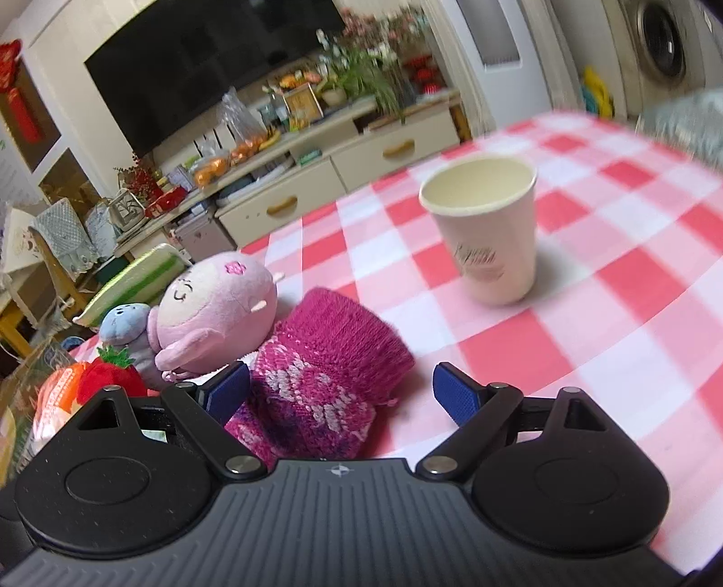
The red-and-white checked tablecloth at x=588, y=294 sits 9.5 in from the camera.
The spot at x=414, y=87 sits 52.1 in from the camera.
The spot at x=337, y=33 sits 45.9 in from the camera.
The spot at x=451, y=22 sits 35.8 in from the camera.
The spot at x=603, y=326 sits 8.3 in from the camera.
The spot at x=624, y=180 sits 12.3 in from the camera.
